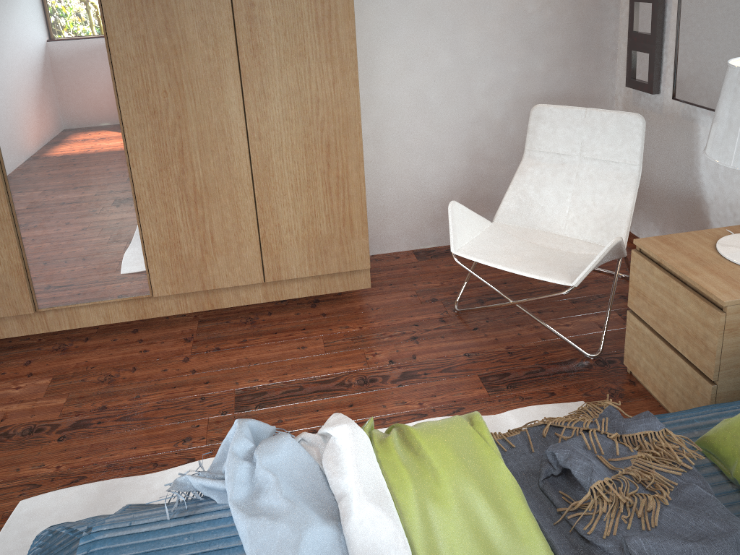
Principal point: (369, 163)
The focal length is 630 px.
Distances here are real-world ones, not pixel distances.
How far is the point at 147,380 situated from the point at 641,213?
2.39 metres

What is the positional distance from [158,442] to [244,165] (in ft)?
3.26

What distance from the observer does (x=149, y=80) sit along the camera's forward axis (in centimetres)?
227

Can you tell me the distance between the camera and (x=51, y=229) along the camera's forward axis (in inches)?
93.2

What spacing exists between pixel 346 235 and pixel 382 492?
4.41 feet

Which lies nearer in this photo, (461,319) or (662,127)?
(461,319)

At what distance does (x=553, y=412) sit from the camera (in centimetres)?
203

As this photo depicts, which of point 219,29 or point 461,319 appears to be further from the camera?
point 461,319

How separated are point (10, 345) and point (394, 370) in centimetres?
163

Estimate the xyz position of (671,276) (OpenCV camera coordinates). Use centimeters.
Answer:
(92, 34, 192)

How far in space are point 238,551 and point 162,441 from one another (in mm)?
859

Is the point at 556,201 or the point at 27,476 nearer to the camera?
the point at 27,476

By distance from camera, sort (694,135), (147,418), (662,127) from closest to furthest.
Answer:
(147,418) < (694,135) < (662,127)

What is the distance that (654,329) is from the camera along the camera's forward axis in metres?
2.02

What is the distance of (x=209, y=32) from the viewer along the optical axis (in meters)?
2.26

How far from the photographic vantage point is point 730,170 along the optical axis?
2.50 m

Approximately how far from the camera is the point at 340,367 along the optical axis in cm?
237

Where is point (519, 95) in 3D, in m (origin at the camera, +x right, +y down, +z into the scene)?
(0.76, -0.34, 3.17)

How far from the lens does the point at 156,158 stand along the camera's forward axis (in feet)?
7.71

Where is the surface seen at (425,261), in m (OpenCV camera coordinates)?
(0.28, 0.50, 3.17)

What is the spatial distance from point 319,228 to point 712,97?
5.44 ft

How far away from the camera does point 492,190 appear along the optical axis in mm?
3296

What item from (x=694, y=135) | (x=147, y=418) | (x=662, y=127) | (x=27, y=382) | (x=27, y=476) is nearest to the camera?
(x=27, y=476)
